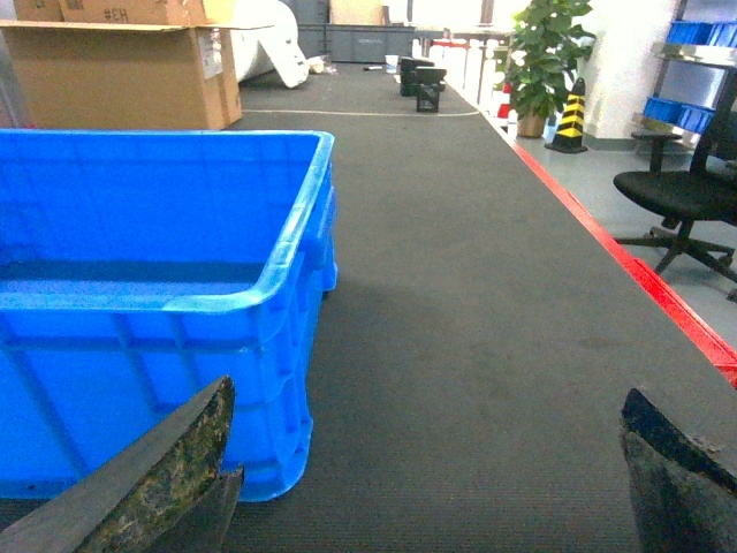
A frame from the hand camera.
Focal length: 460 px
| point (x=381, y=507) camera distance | 32 centimeters |
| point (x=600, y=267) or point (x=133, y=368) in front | Point (x=133, y=368) |
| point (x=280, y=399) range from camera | 30 centimeters |
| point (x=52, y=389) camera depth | 26 centimeters |
